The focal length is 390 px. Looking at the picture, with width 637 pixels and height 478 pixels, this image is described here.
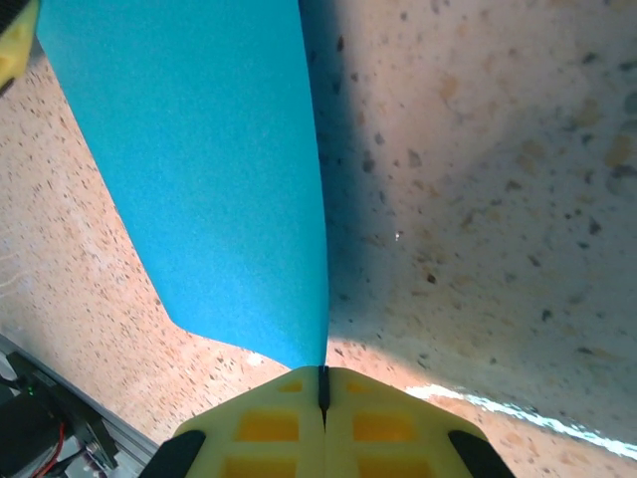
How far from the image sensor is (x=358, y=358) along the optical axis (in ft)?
0.350

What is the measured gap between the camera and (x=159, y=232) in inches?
5.19

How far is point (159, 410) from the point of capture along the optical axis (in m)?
0.230

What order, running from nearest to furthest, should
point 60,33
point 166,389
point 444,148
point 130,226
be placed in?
point 444,148 < point 60,33 < point 130,226 < point 166,389

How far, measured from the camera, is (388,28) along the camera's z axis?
2.58 inches

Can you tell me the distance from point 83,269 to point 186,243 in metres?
0.112

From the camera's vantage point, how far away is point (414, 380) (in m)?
0.098

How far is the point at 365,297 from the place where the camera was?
0.095m

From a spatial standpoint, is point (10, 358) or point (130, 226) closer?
point (130, 226)

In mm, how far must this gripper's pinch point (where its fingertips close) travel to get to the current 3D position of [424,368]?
24

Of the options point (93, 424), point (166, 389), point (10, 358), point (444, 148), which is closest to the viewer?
point (444, 148)

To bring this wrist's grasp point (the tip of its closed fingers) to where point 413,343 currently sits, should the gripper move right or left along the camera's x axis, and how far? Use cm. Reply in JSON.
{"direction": "right", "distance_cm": 2.1}

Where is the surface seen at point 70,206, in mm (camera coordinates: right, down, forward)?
(-114, -17, 176)

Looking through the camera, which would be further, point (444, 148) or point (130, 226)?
point (130, 226)

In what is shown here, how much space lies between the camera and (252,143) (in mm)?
89

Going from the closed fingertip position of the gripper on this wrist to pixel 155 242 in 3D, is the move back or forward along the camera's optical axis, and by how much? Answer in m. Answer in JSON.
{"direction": "forward", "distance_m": 0.044}

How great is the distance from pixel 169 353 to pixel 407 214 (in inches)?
5.80

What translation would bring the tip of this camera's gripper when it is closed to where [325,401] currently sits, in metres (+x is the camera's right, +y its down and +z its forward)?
(0.000, -0.006, -0.022)

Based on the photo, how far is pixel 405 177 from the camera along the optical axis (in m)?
0.076

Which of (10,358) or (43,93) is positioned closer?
(43,93)

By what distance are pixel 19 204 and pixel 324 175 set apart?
212mm

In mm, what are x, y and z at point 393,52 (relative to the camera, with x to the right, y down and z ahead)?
(13, -33, 67)

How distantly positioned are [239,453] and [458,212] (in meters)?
0.055

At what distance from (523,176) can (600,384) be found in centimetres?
4.2

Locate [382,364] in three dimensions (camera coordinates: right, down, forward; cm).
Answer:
(1.7, 3.2, 10.2)

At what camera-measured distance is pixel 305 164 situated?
8.4 cm
